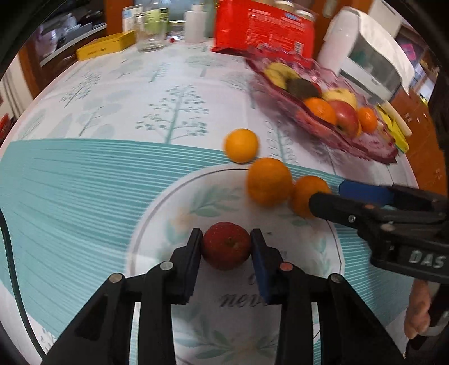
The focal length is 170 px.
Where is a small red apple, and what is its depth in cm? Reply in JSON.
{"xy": [226, 246], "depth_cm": 10.0}
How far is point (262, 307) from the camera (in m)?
0.113
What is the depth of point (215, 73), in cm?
25.7
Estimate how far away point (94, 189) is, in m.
0.133
